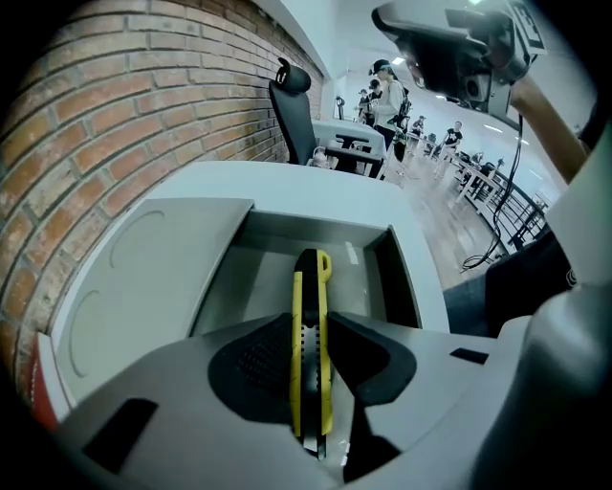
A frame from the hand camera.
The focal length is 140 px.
- Determine whether the point at (177, 202) or the point at (210, 242) is closer to the camera.
= point at (210, 242)
- how much further is the point at (231, 212) than the utility knife at (311, 325) from the cam
(Unit: cm) Digits only.
= 2.0
- So how far away from us is the point at (252, 131) in this picture? (Unit: cm) Digits only.
= 58.1
- How much further from the lens than the point at (175, 225) is the point at (274, 148)? (Unit: cm) Digits only.
= 74.4
- From the camera, how far is the point at (207, 200)? (Unit: cm) Digits only.
= 13.0
- Straight-line distance, the utility knife at (311, 325) to the point at (177, 202)? (Unit: cm) Digits only.
= 18.6
- Tell me how far it is between the point at (274, 148) and the point at (252, 131). (Unit: cm) Digits only.
= 28.6
